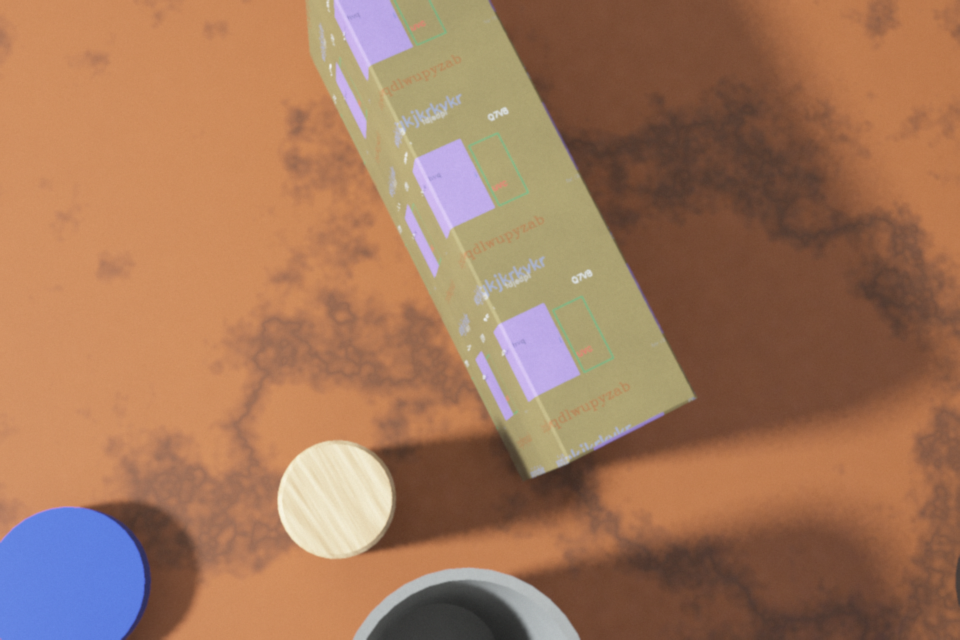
**Does pixel [795, 639] appear deeper in the image than the box @ [497, 224]?**
yes

**Does pixel [621, 431] appear deeper in the image than pixel [313, 569]?**
no

**Does pixel [705, 377] appear deeper in the image than the cylinder @ [336, 499]?**
yes

**Does pixel [547, 165] appear deeper in the image than pixel [542, 72]?**
no

**depth from camera for pixel [95, 600]
(in cm) A rough figure will do. Spell it out.**
forty centimetres

**For the log: distance between pixel [621, 431] and the cylinder @ [336, 499]? (in cm) A rough figure will do. Spell it out.**
nine centimetres

